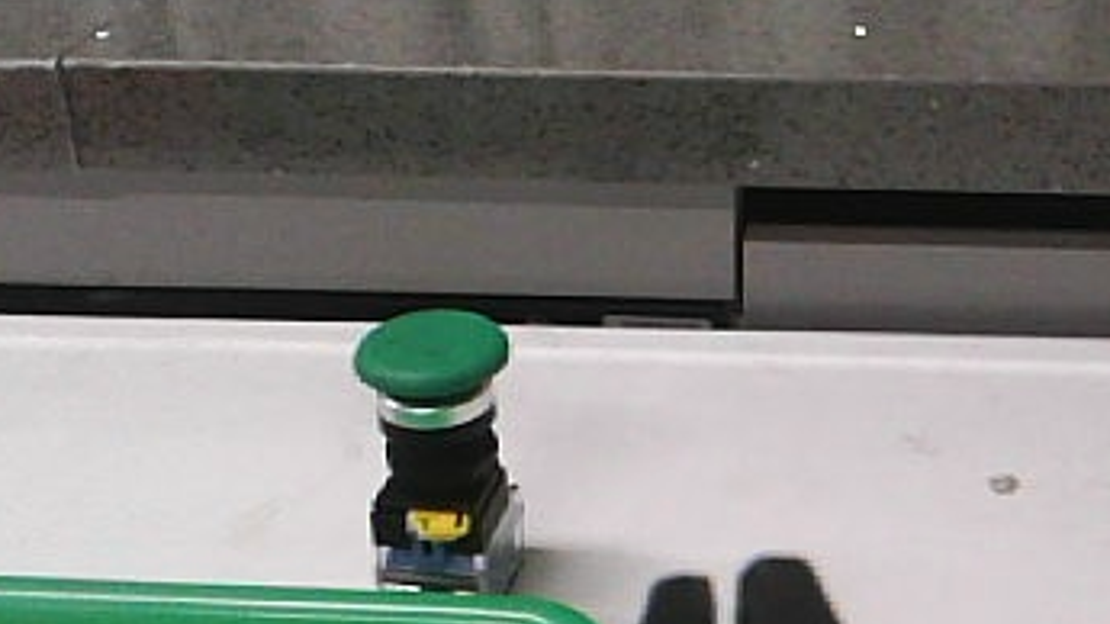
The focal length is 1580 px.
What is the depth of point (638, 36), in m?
0.550
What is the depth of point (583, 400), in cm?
51.8
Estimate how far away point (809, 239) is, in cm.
55.3
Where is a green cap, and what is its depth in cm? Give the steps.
Pixel: (439, 355)
Opposite edges: (355, 357), (506, 357)
Size in the image = 506 − 355 = 151 px
Real size ≈ 3.7 cm
Distance from the camera = focal length × real size / size in the image = 1580 × 3.7 / 151 = 38.7 cm
